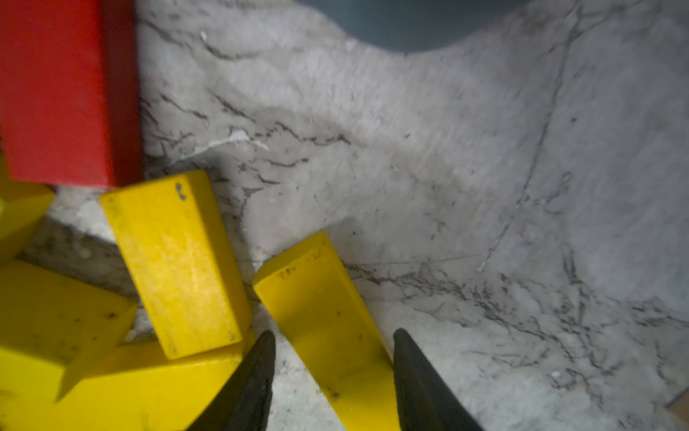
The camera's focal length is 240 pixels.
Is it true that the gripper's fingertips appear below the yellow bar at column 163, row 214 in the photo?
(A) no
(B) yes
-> (B) yes
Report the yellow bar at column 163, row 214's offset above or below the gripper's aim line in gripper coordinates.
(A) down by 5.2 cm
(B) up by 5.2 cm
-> (B) up by 5.2 cm
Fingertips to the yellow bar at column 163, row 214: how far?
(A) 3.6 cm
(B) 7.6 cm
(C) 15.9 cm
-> (B) 7.6 cm
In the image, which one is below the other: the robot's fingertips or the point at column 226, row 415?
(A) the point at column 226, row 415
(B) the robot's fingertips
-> (A) the point at column 226, row 415
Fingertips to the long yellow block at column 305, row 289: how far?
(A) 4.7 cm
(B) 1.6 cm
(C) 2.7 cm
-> (C) 2.7 cm
